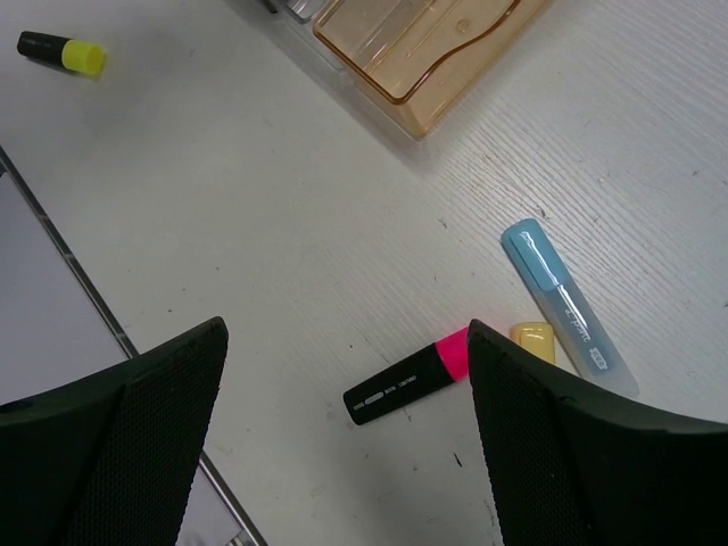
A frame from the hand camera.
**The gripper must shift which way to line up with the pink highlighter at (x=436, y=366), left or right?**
Going by the photo, right.

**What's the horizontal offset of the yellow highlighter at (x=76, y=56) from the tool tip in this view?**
10.0 inches left, approximately.

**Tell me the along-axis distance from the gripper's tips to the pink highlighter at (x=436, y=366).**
Estimated 2.0 inches.

